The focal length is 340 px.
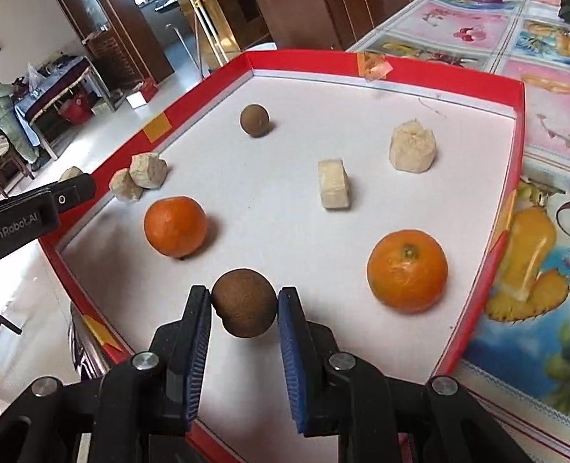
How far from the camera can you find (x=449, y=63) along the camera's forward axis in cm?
27.1

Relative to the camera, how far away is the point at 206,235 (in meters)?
0.195

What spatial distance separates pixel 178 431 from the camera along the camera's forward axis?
0.067 meters

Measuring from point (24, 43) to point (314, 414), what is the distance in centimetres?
519.7

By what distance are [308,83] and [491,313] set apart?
24.2 cm

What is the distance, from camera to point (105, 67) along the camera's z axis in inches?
135.52

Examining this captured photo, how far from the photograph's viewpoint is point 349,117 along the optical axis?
9.32 inches

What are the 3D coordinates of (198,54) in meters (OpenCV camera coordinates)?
(-0.571, -1.209, 2.063)

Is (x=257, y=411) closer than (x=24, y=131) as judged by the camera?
Yes

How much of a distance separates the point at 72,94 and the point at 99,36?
780 mm

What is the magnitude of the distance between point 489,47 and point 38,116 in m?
3.697

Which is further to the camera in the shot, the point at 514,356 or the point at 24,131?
the point at 24,131

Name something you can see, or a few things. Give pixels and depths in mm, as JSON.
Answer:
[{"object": "brown round fruit", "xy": [244, 302], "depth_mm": 119}, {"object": "red-rimmed white tray", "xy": [492, 252], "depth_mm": 123}]

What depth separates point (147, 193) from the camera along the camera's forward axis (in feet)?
0.785

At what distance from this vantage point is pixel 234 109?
289mm

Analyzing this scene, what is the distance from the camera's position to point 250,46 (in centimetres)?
191.1

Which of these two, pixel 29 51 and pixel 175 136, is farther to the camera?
pixel 29 51

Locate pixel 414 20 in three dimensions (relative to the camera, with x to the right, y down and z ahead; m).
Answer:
(0.170, -0.255, 0.344)
